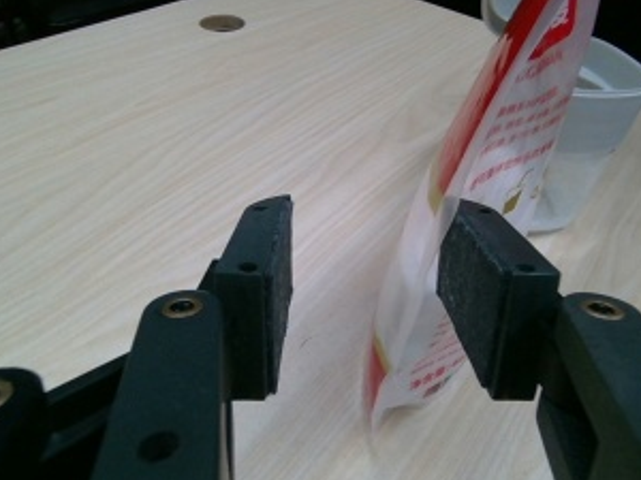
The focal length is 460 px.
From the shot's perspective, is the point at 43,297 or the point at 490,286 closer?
the point at 490,286

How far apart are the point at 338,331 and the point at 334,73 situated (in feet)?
0.954

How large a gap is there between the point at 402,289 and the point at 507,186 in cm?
4.4

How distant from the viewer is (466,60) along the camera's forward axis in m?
0.484

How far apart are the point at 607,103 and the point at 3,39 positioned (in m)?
2.006

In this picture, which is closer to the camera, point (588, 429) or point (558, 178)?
point (588, 429)

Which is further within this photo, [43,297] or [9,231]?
[9,231]

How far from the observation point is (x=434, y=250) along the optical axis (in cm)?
11.6

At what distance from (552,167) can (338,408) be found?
17.7 cm

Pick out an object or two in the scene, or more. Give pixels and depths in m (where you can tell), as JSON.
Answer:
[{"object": "jar", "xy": [595, 118], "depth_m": 0.233}, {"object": "pouch", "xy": [481, 195]}]

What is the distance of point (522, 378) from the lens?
82 mm

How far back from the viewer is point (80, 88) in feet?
1.300

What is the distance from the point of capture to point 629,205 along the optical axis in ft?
1.079

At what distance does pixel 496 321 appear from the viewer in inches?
3.10

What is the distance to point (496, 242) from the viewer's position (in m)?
0.087

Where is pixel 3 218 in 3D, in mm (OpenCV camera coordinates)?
(-191, -13, 283)

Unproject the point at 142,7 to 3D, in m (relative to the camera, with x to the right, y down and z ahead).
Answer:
(-0.430, -0.564, 1.120)

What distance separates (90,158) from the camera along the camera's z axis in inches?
12.96
